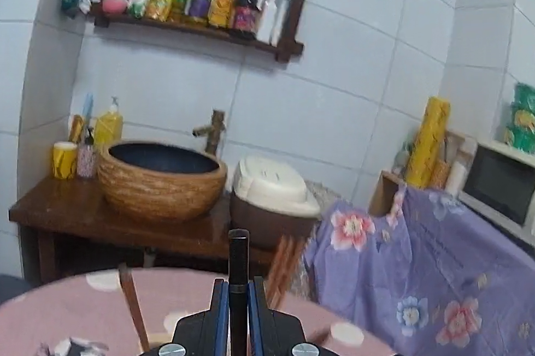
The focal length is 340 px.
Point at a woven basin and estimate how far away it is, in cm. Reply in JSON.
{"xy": [148, 179], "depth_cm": 80.4}
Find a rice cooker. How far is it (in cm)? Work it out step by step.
Pixel: (272, 202)
Edges: (231, 198), (320, 211)
Size in the image = √((320 − 231)² + (211 − 198)²) = 90 px
True size ≈ 23.5 cm
Depth = focal length × true size ÷ size in the image = 340 × 23.5 ÷ 90 = 88.8 cm
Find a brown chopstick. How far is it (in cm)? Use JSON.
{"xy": [127, 280], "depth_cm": 25.4}
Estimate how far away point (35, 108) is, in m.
0.806
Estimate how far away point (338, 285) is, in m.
0.881
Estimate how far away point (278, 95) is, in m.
1.210
